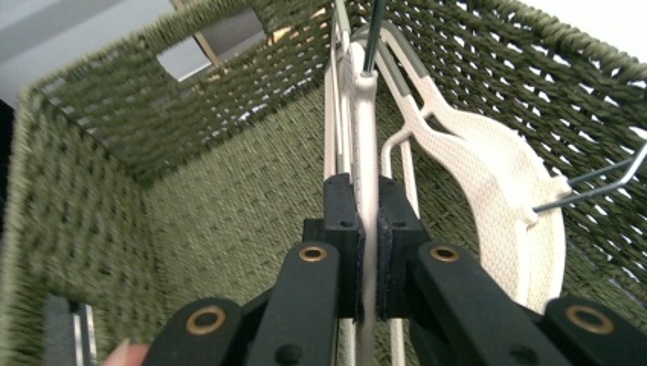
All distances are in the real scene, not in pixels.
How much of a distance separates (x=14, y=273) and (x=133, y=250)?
100 mm

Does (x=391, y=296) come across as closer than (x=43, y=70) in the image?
Yes

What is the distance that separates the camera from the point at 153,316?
21.9 centimetres

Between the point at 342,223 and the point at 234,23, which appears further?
the point at 234,23

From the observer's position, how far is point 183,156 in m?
0.311

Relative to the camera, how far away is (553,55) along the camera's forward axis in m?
0.143

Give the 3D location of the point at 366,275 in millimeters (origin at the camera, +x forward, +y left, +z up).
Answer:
(86, -11, -24)

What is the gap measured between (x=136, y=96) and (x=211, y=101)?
0.057 meters

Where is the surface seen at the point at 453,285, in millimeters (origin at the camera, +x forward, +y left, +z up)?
(63, -25, -20)

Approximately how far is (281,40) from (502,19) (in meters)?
0.177

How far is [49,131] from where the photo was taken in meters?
0.213

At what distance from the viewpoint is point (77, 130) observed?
9.62 inches

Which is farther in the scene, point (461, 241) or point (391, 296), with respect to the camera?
point (461, 241)

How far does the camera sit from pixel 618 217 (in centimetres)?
16.1

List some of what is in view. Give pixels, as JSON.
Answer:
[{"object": "broader cream hanger shoulder", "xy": [496, 176]}, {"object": "metal wire hook", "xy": [591, 191]}]

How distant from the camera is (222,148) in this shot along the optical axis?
0.309 metres

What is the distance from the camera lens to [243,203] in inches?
10.71

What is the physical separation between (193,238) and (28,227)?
0.119m
